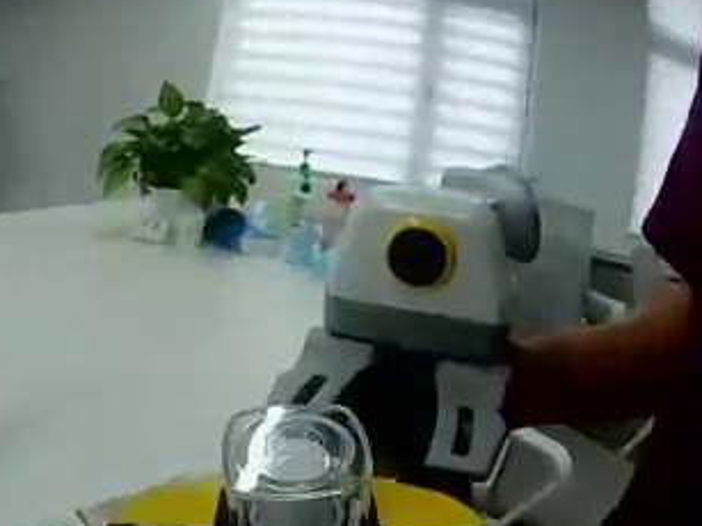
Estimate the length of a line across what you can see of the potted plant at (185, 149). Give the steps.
Actual size ≈ 29.5 cm
Endpoints: (150, 217), (208, 108)
Size in pixels = √((208 - 150)² + (217 - 108)²) = 123 px
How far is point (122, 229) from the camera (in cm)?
122.2
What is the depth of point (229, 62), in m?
2.537
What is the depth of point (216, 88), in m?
2.530
